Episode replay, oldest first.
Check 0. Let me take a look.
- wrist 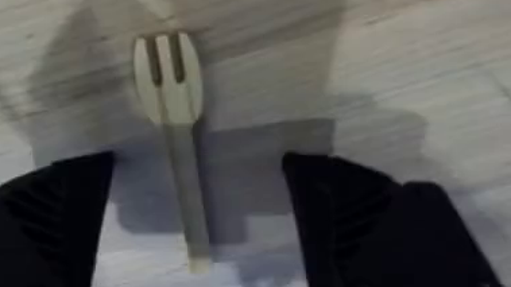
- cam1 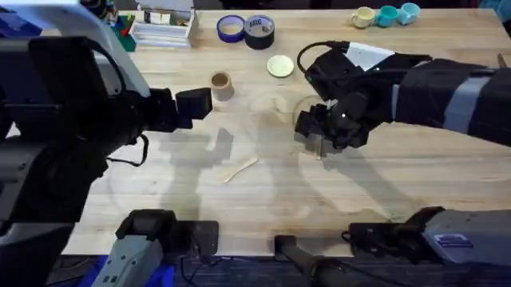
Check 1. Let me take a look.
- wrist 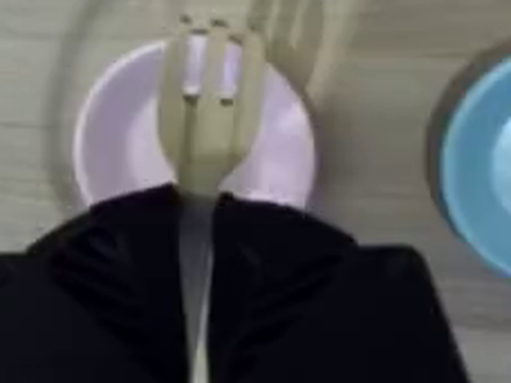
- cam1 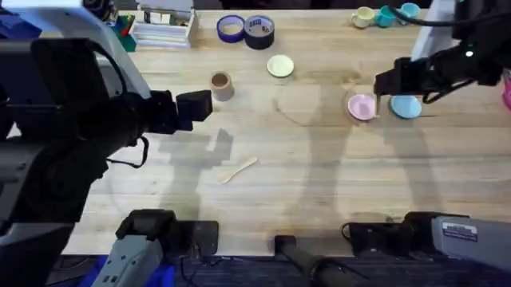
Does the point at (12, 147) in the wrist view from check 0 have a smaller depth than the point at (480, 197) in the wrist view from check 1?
Yes.
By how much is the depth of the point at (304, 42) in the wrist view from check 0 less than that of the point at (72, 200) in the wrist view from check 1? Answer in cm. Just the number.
9.7
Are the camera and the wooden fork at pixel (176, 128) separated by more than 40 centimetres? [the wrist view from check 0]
No.
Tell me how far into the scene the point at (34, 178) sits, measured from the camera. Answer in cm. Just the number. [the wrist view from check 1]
28.1
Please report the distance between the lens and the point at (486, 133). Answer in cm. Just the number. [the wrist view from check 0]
21.1
